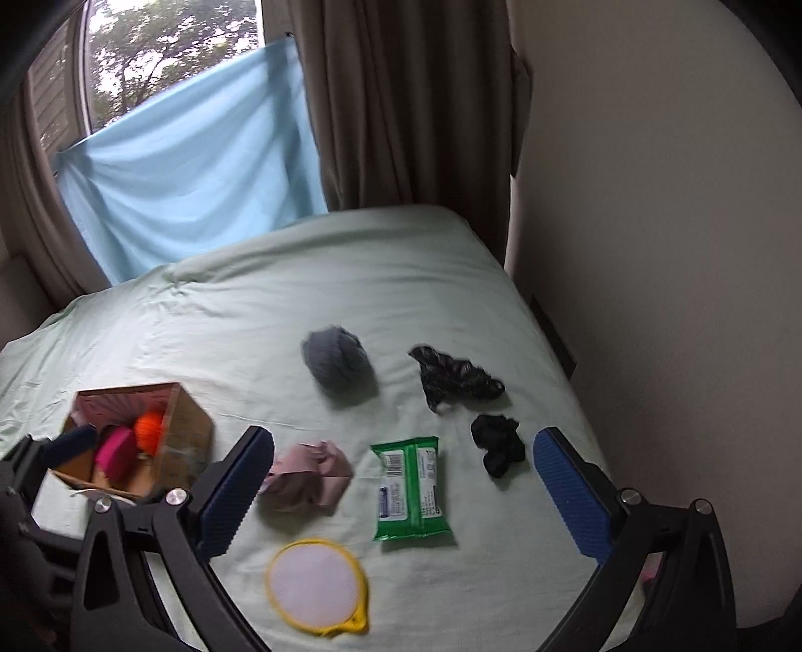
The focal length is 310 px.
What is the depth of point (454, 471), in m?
0.322
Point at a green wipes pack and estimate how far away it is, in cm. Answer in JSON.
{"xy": [409, 489], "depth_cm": 28.5}
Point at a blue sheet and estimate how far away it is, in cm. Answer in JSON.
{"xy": [201, 161], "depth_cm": 74.7}
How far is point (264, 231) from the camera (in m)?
0.993
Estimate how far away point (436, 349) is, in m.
0.450
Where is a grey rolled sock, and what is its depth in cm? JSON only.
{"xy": [336, 364], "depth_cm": 38.0}
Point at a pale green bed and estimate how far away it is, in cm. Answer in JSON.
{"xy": [311, 271], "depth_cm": 62.6}
